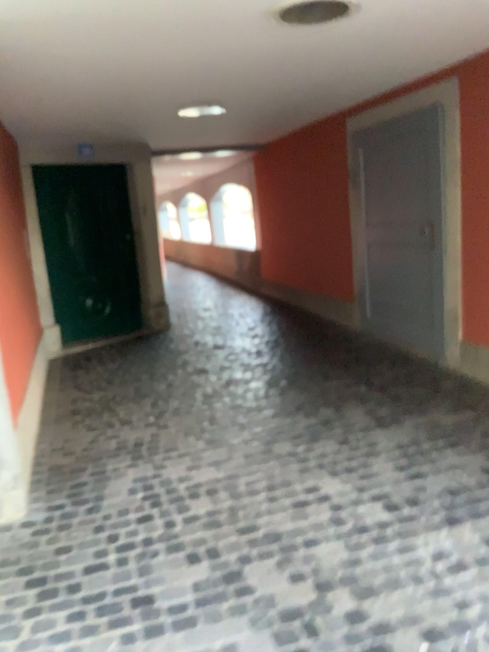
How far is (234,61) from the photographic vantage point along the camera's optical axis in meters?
3.01

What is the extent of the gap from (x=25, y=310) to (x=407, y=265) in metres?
2.96

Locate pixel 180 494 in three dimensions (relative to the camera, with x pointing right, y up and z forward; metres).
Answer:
(-0.31, -0.86, 2.67)

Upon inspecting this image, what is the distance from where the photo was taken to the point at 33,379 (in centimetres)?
376

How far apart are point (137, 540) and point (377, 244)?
341 cm

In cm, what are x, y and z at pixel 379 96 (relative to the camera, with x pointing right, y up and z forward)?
(105, 172, 423)

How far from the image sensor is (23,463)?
2799mm

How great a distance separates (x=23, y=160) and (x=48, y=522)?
132 inches

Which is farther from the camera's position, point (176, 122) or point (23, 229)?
point (176, 122)

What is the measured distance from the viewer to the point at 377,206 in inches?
187

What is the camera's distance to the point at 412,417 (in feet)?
11.2

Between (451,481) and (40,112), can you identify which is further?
(40,112)

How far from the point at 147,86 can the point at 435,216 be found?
88.0 inches

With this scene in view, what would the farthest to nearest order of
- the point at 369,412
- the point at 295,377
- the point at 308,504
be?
the point at 295,377, the point at 369,412, the point at 308,504

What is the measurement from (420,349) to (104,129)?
319 cm

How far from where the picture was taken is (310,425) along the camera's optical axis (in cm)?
340

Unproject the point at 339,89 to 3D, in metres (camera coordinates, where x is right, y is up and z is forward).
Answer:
(0.67, 1.62, 3.86)

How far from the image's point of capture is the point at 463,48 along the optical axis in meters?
3.12

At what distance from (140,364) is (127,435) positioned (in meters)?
1.51

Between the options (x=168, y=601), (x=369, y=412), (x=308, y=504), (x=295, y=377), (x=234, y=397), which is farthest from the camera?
(x=295, y=377)

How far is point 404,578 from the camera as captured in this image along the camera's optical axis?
2018mm

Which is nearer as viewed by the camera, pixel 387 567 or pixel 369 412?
pixel 387 567

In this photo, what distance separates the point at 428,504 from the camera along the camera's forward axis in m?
2.48
